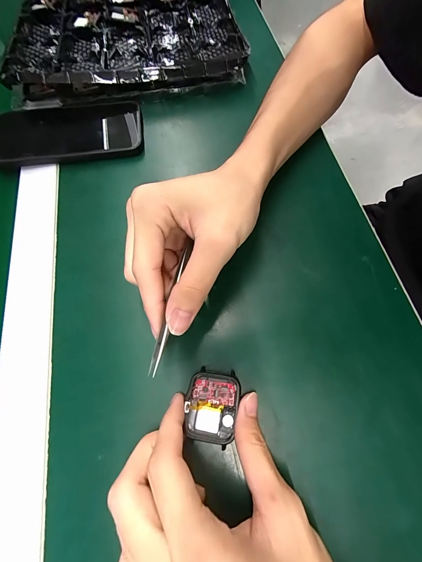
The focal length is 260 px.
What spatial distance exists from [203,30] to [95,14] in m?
0.148

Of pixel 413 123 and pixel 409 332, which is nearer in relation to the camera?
pixel 409 332

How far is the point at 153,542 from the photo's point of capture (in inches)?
5.40

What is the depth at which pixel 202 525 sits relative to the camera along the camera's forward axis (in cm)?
12.7

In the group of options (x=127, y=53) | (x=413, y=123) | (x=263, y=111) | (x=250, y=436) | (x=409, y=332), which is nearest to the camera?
(x=250, y=436)

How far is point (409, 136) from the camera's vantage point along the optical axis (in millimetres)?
1200

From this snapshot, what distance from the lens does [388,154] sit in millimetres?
1231

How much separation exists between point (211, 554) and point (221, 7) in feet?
1.797

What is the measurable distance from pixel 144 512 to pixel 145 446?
0.109 feet

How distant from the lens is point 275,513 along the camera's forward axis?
145mm

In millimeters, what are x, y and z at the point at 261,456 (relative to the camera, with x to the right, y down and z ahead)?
(31, 106, 166)

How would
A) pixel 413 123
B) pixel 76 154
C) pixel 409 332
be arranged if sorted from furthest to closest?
pixel 413 123
pixel 76 154
pixel 409 332

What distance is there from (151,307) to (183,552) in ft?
0.394

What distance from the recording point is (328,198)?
25.1cm

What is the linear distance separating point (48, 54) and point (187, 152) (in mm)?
225

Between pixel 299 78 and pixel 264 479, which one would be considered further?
pixel 299 78

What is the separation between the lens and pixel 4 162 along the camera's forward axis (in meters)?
0.280

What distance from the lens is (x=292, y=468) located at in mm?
183

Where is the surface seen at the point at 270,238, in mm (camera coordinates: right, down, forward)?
(58, -42, 252)

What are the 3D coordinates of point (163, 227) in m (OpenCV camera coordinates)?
(-0.031, -0.036, 0.174)

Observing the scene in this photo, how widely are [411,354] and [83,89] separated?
0.438m

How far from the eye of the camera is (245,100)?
0.331 meters

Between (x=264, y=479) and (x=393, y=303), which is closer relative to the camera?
(x=264, y=479)
